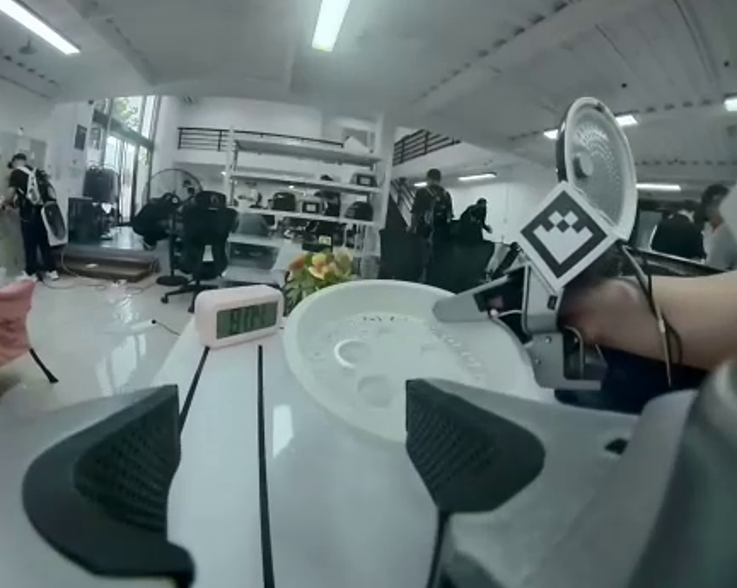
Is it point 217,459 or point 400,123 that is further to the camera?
point 400,123

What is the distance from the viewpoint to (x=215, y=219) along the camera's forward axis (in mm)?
1947

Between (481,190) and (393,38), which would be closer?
(393,38)

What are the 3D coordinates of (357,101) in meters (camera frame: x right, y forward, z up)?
(-0.024, 3.177, 2.780)

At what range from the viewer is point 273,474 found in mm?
178

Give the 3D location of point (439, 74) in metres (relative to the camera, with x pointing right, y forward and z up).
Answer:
(1.014, 2.523, 2.575)

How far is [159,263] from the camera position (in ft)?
9.249

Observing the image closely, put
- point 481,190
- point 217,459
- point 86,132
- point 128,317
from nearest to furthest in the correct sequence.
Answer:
point 217,459, point 128,317, point 86,132, point 481,190

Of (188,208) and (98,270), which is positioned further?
(98,270)

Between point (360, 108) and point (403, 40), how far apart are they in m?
1.419

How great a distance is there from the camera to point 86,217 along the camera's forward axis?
8.735 feet

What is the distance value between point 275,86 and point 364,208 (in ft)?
6.923

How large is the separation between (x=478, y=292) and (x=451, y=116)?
466.7cm

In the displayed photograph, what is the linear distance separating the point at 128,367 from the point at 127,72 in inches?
142.00

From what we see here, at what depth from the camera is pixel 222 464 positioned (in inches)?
6.64

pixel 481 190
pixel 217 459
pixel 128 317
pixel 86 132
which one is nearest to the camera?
pixel 217 459

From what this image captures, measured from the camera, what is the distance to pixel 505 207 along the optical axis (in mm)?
5831

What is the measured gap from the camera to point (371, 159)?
3.227 meters

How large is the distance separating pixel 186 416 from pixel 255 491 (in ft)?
0.337

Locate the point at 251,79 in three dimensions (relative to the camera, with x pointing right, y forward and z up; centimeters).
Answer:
(-139.1, 245.7, 285.6)

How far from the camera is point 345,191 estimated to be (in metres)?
3.255

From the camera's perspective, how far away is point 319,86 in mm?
2886

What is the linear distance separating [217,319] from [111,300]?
264.9cm
